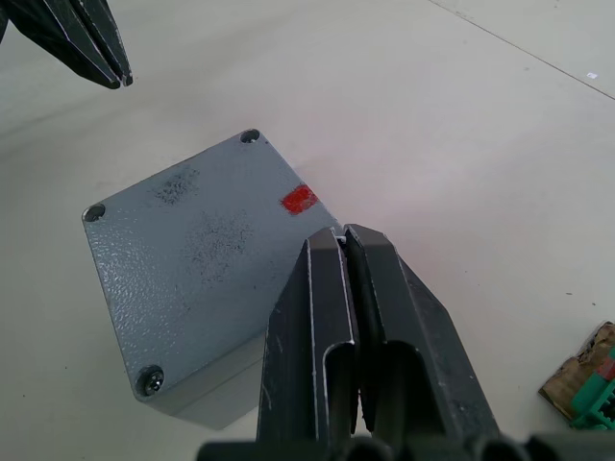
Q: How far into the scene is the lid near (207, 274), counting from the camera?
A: The camera is 104 mm from the lid near (207, 274).
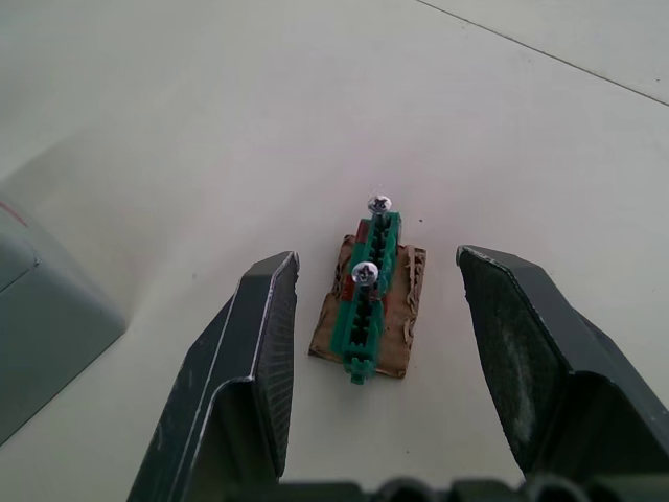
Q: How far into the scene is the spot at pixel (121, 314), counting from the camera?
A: The camera is 132 mm from the spot at pixel (121, 314).
